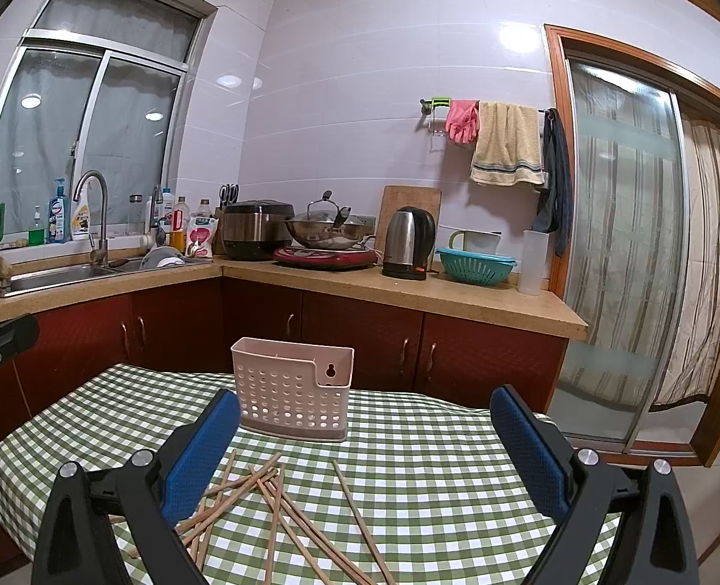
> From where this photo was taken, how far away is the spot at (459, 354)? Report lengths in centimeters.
Seen from the camera, the spot at (459, 354) lies at a depth of 72.1 centimeters.
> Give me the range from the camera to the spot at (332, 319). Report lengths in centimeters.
The spot at (332, 319) is at a depth of 85.5 centimeters.
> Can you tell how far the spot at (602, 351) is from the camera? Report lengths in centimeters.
Relative to the camera, the spot at (602, 351) sits at a depth of 115.4 centimeters.
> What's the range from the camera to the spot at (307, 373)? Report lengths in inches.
Measured from the camera, the spot at (307, 373) is 16.7 inches away.
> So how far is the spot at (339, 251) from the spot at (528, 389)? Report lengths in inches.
The spot at (528, 389) lies at a distance from the spot at (339, 251) of about 28.6 inches.
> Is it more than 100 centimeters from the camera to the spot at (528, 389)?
no
